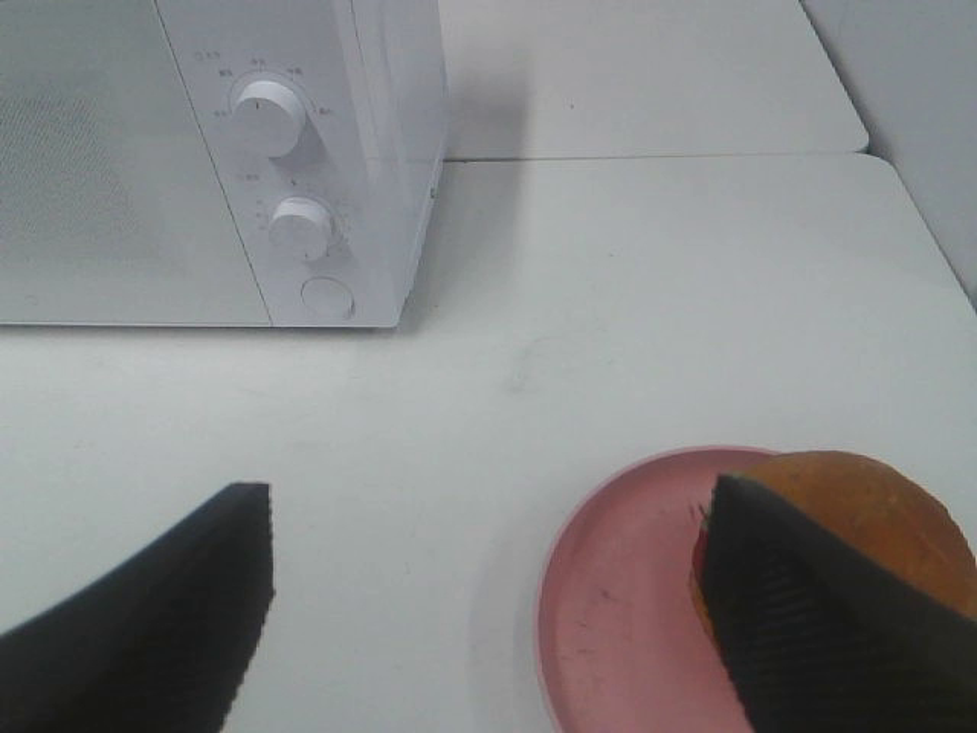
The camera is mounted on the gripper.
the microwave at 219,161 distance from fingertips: 16 inches
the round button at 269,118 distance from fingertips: 14 inches
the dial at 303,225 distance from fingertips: 15 inches
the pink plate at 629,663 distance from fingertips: 12 inches
